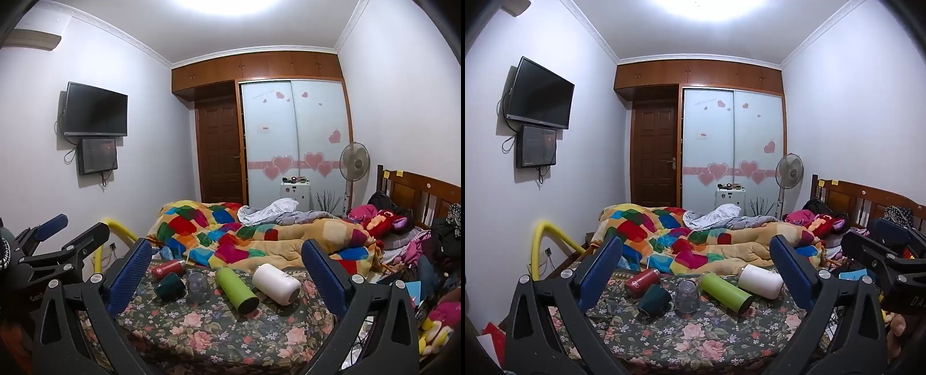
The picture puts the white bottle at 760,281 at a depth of 43.4cm.
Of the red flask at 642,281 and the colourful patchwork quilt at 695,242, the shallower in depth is the red flask.
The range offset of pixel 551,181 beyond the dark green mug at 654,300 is 73.2cm.
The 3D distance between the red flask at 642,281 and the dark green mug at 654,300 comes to 9.7cm.
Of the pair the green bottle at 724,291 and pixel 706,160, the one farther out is pixel 706,160.
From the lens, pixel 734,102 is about 221.5cm away.
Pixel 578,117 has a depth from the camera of 142.8cm.
